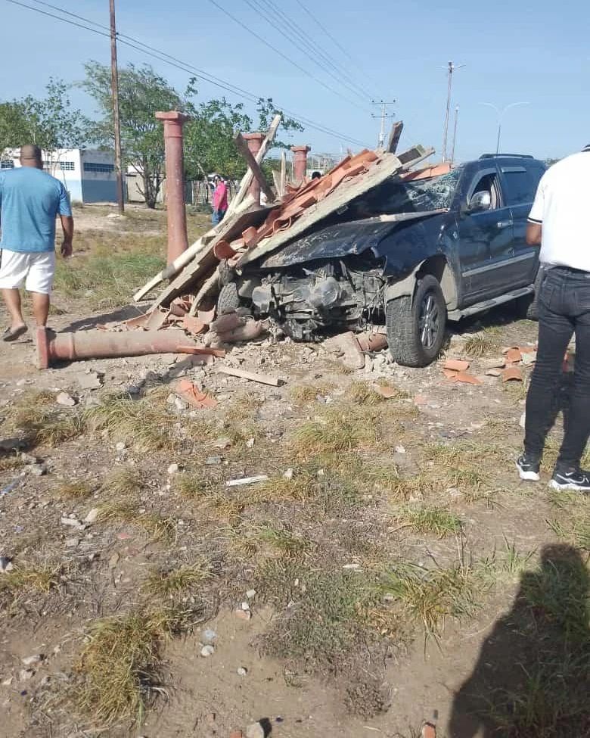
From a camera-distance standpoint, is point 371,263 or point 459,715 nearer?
point 459,715

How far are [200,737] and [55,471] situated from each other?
90.2 inches

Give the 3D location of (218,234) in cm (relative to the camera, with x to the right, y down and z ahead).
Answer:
(-82, -145, 649)

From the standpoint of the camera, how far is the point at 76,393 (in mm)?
5188

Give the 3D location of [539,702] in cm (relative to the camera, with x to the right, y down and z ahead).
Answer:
(86, 117, 211)

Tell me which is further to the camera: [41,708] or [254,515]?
[254,515]

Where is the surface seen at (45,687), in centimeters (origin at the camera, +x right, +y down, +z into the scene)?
(-93, 119, 224)

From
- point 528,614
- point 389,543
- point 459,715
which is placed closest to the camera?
point 459,715

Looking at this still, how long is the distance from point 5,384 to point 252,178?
12.7 feet

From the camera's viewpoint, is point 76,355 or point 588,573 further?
point 76,355

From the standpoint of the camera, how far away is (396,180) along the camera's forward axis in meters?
6.91

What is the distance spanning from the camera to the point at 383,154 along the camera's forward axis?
271 inches

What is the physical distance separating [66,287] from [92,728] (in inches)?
327

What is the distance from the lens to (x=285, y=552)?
3.01m

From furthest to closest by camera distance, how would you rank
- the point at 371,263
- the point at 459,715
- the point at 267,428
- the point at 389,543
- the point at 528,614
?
the point at 371,263
the point at 267,428
the point at 389,543
the point at 528,614
the point at 459,715

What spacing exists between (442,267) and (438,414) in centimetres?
187

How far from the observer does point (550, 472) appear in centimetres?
374

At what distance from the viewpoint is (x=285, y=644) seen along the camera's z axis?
2.46m

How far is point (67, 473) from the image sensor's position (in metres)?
3.88

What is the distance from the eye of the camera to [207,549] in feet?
10.1

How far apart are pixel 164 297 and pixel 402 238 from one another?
2.88 metres

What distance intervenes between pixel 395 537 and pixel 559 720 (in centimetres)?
120

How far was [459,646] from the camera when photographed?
2424mm
